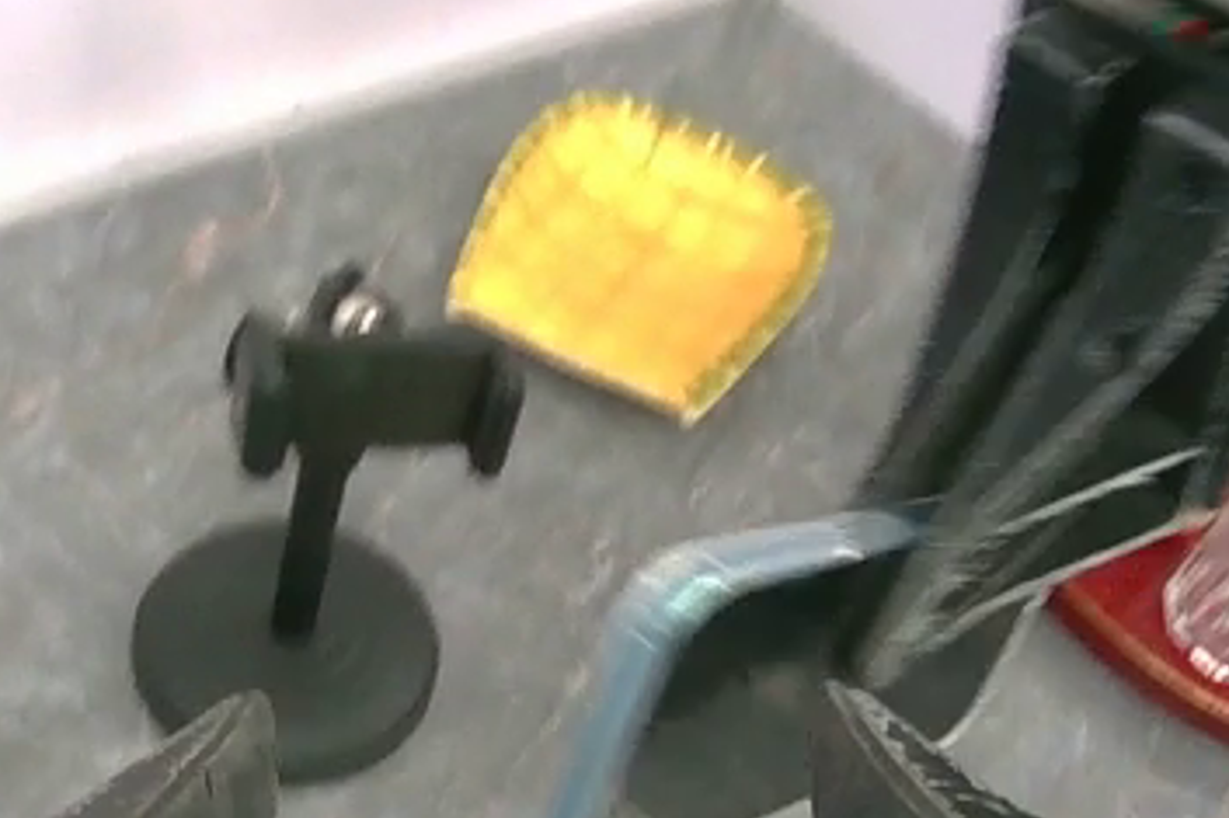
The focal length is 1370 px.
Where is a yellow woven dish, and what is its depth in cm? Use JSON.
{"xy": [645, 252], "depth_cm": 70.9}
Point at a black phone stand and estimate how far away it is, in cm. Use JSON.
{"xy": [297, 610], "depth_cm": 48.1}
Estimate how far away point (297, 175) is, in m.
0.69
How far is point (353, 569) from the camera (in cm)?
52.8
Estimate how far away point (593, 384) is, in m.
0.65
